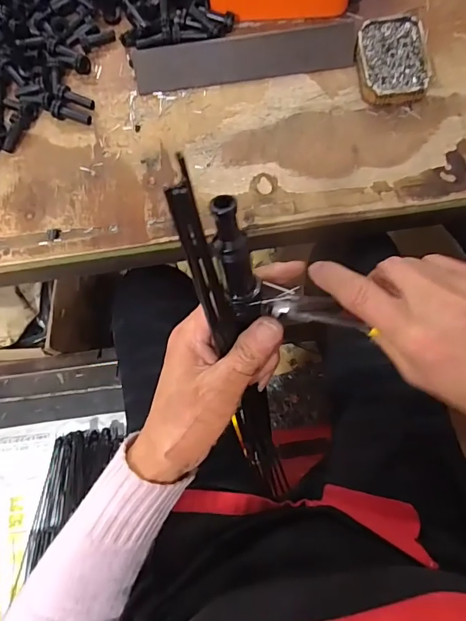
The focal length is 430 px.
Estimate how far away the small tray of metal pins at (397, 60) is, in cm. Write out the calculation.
Opposite edges: (392, 16), (392, 104)
Physical size ≈ 8.4 cm
Size in pixels = 104 - 16 = 88 px
Depth = focal length × physical size / size in pixels = 430 × 8.4 / 88 = 41.0 cm
